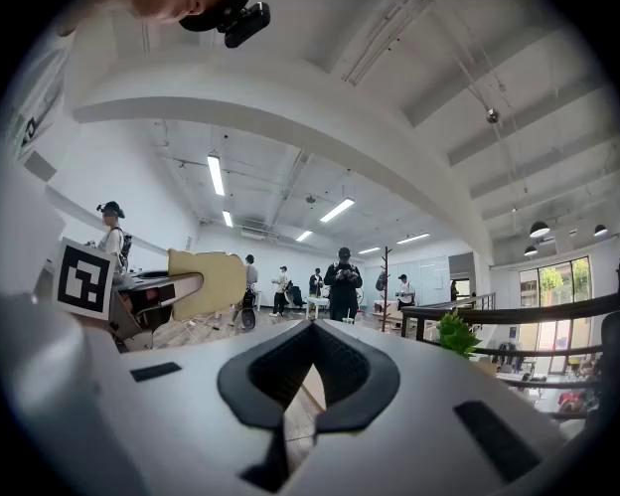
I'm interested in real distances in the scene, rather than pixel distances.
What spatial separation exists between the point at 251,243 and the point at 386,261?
17.490 ft

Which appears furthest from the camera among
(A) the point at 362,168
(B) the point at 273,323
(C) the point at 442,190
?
(B) the point at 273,323

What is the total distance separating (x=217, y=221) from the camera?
5222 mm

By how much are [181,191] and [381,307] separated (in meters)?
7.728

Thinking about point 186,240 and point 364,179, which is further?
point 186,240

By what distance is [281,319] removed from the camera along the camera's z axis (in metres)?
4.274

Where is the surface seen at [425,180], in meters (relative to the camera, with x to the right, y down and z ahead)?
(1.389, -0.813, 1.442)

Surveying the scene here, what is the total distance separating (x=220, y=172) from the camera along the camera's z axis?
223.1 cm

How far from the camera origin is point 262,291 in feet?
18.739

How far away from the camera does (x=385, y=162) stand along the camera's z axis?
1.106m

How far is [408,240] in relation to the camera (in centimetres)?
440.0

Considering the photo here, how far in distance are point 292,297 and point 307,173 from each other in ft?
15.041

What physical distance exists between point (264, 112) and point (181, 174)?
144.12 inches

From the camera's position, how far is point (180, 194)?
351.3 cm

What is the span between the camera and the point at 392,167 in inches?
45.00

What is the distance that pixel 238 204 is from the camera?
443.3 centimetres

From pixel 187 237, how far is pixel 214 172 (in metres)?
3.553

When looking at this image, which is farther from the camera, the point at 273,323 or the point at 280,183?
the point at 273,323

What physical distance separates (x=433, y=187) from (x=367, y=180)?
6.351ft

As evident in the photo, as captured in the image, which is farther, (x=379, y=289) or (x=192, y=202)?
(x=192, y=202)

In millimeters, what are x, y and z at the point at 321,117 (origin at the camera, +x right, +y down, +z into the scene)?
(82, -998, 934)

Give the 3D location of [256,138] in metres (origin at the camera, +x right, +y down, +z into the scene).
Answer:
(-0.939, -1.907, 2.210)

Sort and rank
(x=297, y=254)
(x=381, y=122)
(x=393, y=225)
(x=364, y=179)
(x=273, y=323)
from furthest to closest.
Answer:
1. (x=297, y=254)
2. (x=393, y=225)
3. (x=273, y=323)
4. (x=364, y=179)
5. (x=381, y=122)
